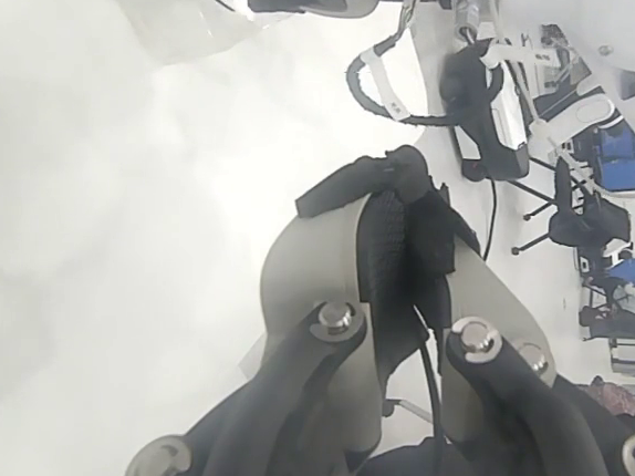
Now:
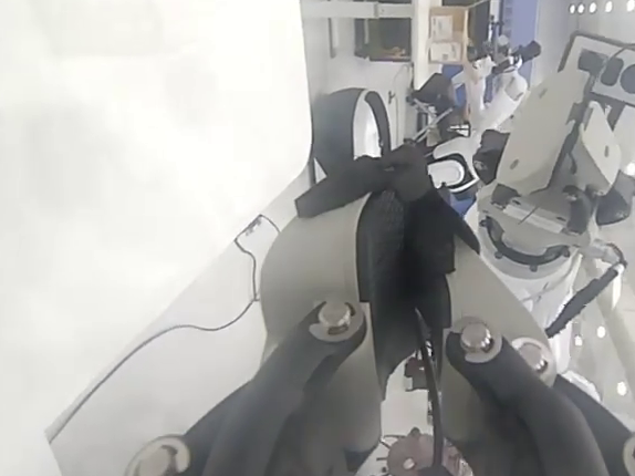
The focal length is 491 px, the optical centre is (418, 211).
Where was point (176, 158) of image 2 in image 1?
[286, 141]
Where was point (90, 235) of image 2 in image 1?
[217, 222]
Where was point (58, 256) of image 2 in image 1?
[192, 244]
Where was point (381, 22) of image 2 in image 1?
out of view
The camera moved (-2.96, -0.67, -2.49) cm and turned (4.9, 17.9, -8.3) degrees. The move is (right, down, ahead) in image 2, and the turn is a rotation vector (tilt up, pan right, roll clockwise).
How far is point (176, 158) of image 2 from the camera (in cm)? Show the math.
Match in image 1: (286, 141)
Lens distortion: small
Corrected for the turn = (286, 141) rotated by (-4.9, -17.9, 8.3) degrees = (114, 144)
Parallax in x = 114 - 176 = -62 px
Pixels from centre = 114 - 418 = -304 px
Depth = (focal length * move right - pixels from centre * move ahead) / parallax = (491 * (-2.96) - (-304) * (-2.49)) / (-62) = (-1453.36 - 756.96) / (-62) = -2210.32 / (-62) = 35.7 cm
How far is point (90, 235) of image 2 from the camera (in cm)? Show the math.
Match in image 1: (217, 222)
Lens distortion: small
Corrected for the turn = (217, 222) rotated by (-4.9, -17.9, 8.3) degrees = (0, 223)
Parallax in x = 0 - 90 = -90 px
Pixels from centre = 0 - 418 = -418 px
Depth = (focal length * move right - pixels from centre * move ahead) / parallax = (491 * (-2.96) - (-418) * (-2.49)) / (-90) = (-1453.36 - 1040.82) / (-90) = -2494.18 / (-90) = 27.7 cm
